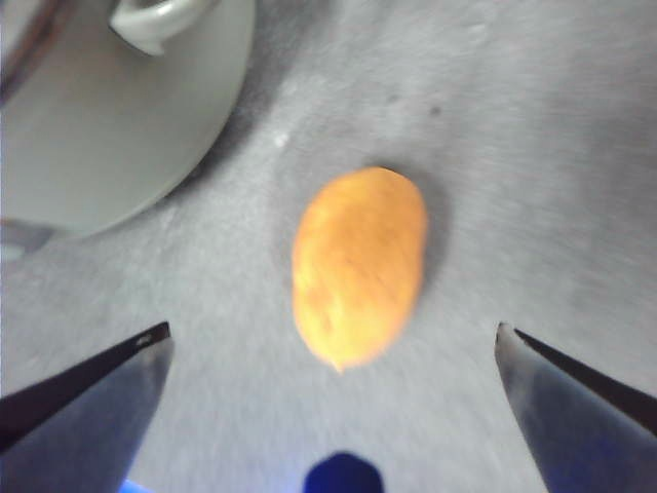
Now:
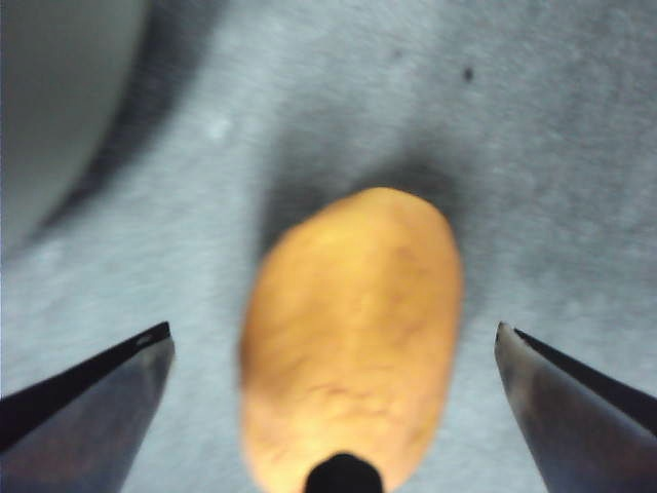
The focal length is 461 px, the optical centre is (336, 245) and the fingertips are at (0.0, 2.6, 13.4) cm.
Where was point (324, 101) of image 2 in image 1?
[347, 125]
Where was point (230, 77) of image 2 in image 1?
[290, 110]
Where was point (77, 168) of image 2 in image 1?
[192, 163]
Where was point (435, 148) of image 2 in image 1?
[414, 154]
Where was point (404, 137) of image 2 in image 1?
[395, 147]
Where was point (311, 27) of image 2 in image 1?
[341, 81]
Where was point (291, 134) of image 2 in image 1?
[325, 144]
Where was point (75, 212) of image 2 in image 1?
[186, 190]
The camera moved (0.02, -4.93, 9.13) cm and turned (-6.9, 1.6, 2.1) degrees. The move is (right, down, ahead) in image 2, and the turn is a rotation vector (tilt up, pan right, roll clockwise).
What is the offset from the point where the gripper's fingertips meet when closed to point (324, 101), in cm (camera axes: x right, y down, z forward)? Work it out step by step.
Match in image 1: (347, 125)
Lens distortion: small
Without the rotation = (347, 125) rotated by (6.9, -1.6, -2.1) degrees = (329, 63)
Disparity in y = 63 - 101 = -38 px
Pixels from centre = 63 - 245 = -182 px
Depth = (focal length · move down - pixels from centre · move ahead) / disparity = (461 · (-4.93) - (-182) · 9.13) / (-38) = (-2272.73 - (-1661.66)) / (-38) = -611.07 / (-38) = 16.1 cm
Right of the camera = (x - centre x) · depth / focal length = (324 - 336) · 16.1 / 461 = -0.4 cm
Down from the camera = (y - centre y) · depth / focal length = (101 - 245) · 16.1 / 461 = -5.0 cm
Offset = (right, down, depth) - fingertips = (-0.4, -5.0, 16.1) - (0.0, 2.6, 13.4) = (-0.4, -7.6, 2.7) cm
Between the fingers? no
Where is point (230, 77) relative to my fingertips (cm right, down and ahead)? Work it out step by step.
Match in image 1: (290, 110)
Lens distortion: small
Without the rotation = (290, 110) rotated by (6.9, -1.6, -2.1) degrees = (268, 49)
Disparity in x = 268 - 230 = 38 px
Pixels from centre = 268 - 336 = -68 px
Depth = (focal length · move right - pixels from centre · move ahead) / disparity = (461 · 0.02 - (-68) · 9.13) / 38 = (9.22 - (-620.84)) / 38 = 630.06 / 38 = 16.6 cm
Right of the camera = (x - centre x) · depth / focal length = (230 - 336) · 16.6 / 461 = -3.8 cm
Down from the camera = (y - centre y) · depth / focal length = (77 - 245) · 16.6 / 461 = -6.0 cm
Offset = (right, down, depth) - fingertips = (-3.8, -6.0, 16.6) - (0.0, 2.6, 13.4) = (-3.8, -8.6, 3.2) cm
Between the fingers? no
